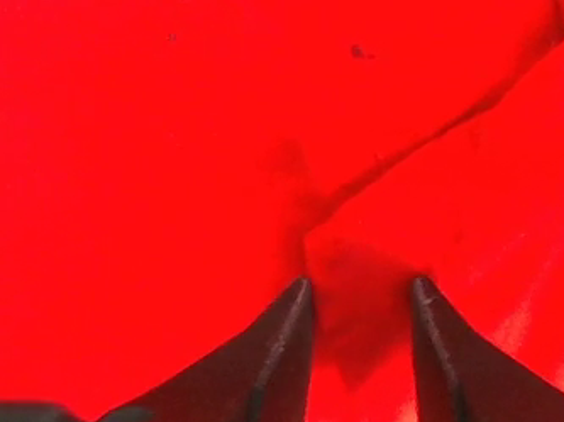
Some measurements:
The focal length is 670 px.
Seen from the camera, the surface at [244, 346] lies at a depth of 10 cm.
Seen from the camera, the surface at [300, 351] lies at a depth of 11 cm.
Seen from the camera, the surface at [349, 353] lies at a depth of 16 cm.
